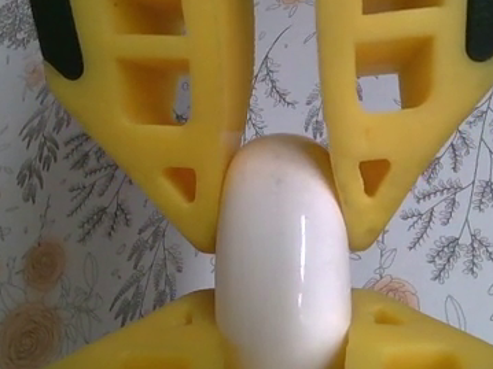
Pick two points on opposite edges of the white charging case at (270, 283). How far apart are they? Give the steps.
True size ≈ 1.9 cm
Edge pixels: (216, 283), (350, 283)
Size in pixels = 350 − 216 = 134 px
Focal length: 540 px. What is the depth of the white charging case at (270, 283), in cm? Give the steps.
Distance = focal length × true size / size in pixels = 540 × 1.9 / 134 = 7.7 cm
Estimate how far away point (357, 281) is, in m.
0.277
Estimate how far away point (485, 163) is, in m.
0.292
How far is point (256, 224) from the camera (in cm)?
7.6
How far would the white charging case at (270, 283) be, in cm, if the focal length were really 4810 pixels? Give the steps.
Distance = focal length × true size / size in pixels = 4810 × 1.9 / 134 = 68.2 cm
